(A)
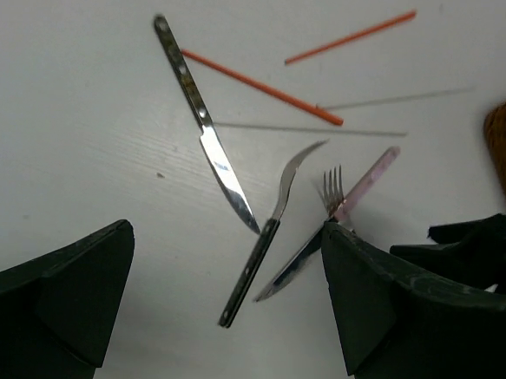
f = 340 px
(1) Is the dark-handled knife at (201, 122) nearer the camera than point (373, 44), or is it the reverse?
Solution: The dark-handled knife at (201, 122).
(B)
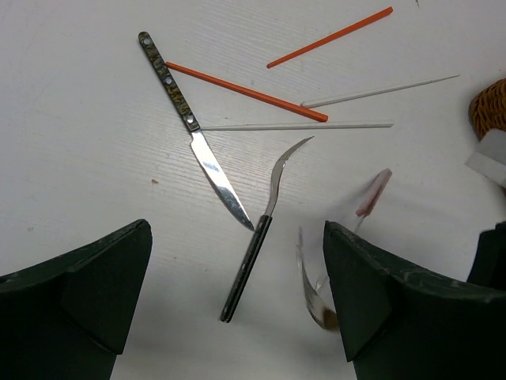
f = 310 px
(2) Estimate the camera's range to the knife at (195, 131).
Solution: 32.4 cm.
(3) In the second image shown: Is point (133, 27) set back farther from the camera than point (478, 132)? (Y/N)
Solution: N.
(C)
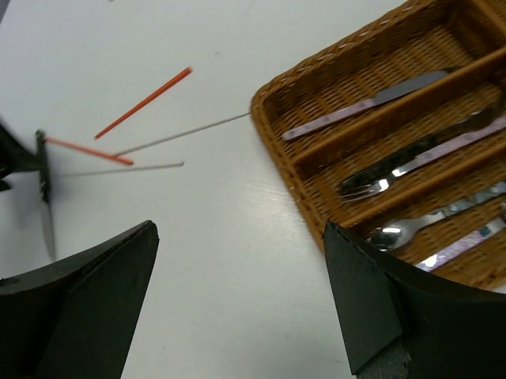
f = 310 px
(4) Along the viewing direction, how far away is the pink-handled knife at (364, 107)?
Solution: 37.8 cm.
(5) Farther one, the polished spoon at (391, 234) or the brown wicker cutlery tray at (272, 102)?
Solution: The brown wicker cutlery tray.
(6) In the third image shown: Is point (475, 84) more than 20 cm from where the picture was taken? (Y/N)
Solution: Y.
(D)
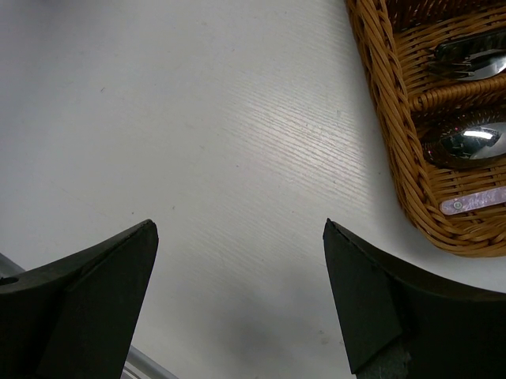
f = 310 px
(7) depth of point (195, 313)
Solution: 28.1 cm.
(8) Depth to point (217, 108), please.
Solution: 29.1 cm.
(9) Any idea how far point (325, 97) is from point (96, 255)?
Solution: 23.5 cm.
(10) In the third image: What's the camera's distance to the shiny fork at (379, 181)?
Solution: 34.9 cm.
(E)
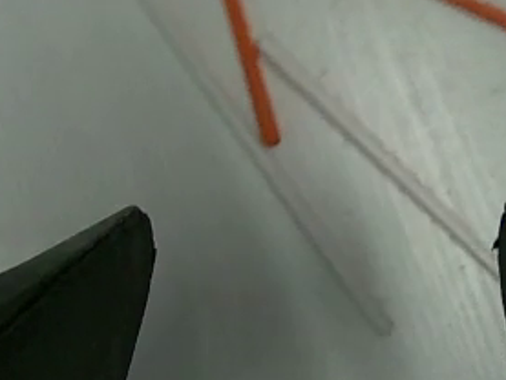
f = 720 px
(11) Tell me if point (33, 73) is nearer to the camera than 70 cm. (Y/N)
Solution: Y.
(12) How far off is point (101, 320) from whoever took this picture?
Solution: 12.4 cm.
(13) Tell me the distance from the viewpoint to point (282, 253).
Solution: 28.0 cm.
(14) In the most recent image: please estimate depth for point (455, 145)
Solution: 27.2 cm.
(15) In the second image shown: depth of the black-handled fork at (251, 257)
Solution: 31.9 cm.
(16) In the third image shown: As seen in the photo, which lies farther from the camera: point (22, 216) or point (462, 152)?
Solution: Point (22, 216).
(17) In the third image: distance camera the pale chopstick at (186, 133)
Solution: 45.3 cm.
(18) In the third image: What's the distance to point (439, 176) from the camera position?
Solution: 29.6 cm.
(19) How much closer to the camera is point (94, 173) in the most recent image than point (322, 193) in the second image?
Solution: 6.3 cm.
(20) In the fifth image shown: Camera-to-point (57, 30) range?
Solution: 28.7 cm.
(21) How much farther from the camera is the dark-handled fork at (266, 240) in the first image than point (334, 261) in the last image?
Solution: 6.5 cm.
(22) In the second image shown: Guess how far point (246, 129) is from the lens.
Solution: 33.7 cm.
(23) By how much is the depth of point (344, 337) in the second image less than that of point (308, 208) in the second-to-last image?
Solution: 15.2 cm.
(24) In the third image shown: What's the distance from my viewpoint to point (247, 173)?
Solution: 41.2 cm.
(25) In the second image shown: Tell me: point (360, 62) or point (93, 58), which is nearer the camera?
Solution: Point (93, 58).
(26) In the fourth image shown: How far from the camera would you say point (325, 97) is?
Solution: 27.4 cm.
